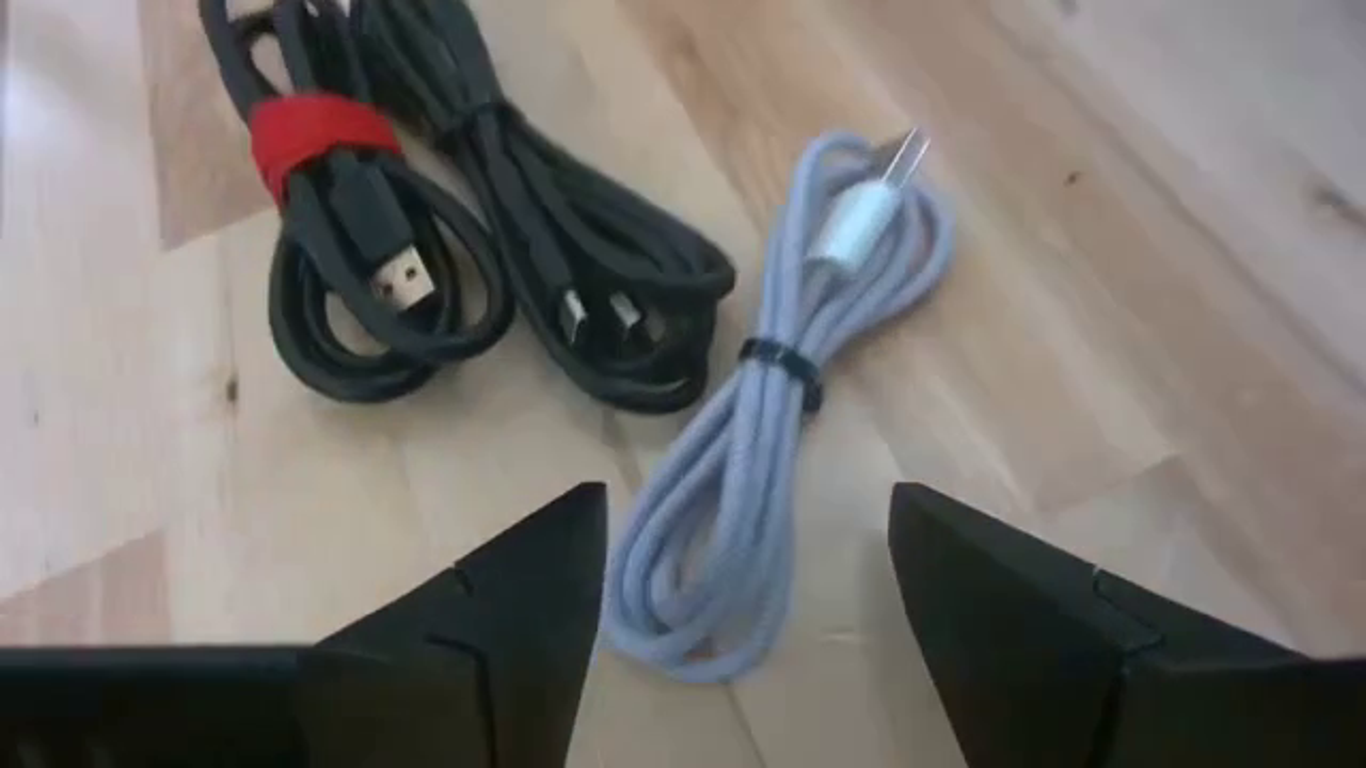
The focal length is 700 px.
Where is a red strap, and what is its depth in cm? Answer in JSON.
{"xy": [306, 124], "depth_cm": 14.7}
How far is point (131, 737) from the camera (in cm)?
3.6
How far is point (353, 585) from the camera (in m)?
0.132
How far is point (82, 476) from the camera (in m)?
0.150
